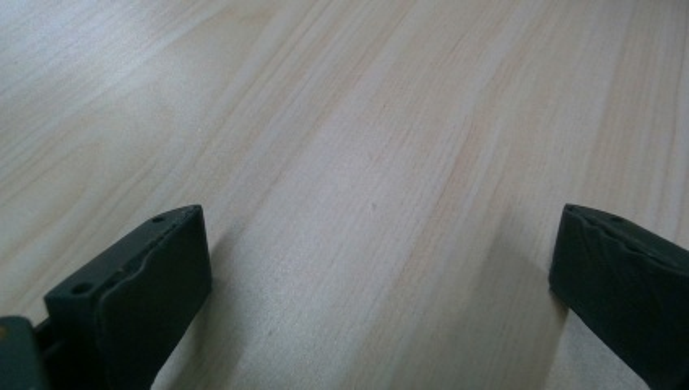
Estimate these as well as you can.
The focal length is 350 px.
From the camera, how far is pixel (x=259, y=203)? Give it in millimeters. approx. 109 mm
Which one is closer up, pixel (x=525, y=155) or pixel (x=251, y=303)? pixel (x=251, y=303)
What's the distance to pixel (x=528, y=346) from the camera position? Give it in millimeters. approx. 91 mm
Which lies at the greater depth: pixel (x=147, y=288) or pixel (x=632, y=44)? pixel (x=632, y=44)
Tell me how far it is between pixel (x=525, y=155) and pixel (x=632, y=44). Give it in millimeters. approx. 76 mm
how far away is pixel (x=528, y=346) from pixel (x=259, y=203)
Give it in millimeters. approx. 85 mm
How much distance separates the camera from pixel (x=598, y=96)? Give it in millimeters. approx. 128 mm
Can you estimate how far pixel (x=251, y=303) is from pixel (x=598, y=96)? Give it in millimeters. approx. 139 mm
